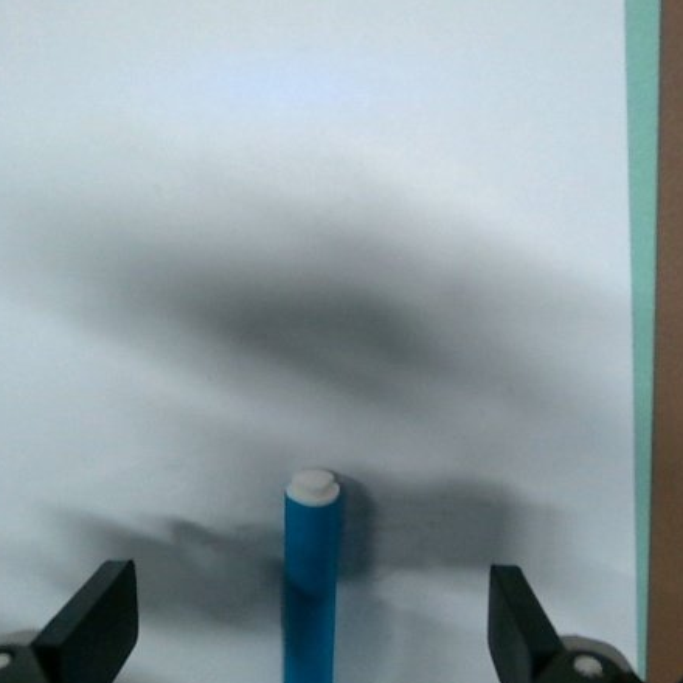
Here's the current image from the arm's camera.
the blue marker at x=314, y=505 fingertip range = 2 centimetres.
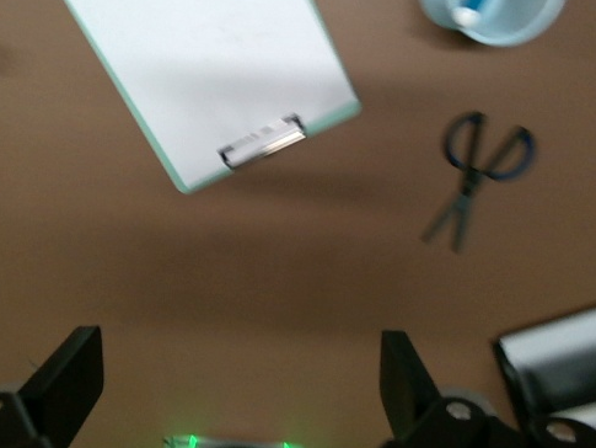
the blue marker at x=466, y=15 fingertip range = 31 centimetres.
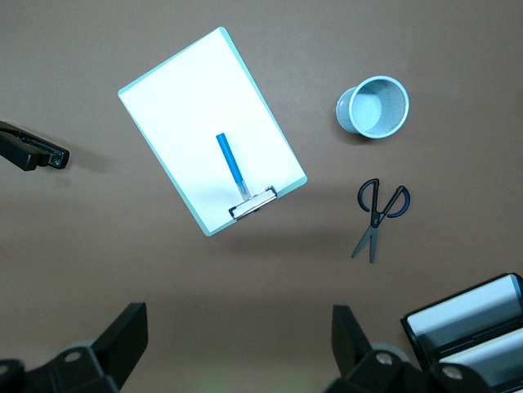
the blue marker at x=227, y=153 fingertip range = 42 centimetres.
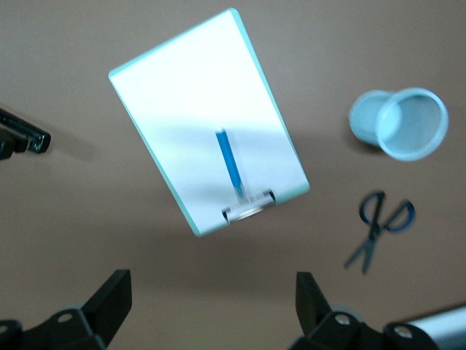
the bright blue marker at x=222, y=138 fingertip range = 31 centimetres.
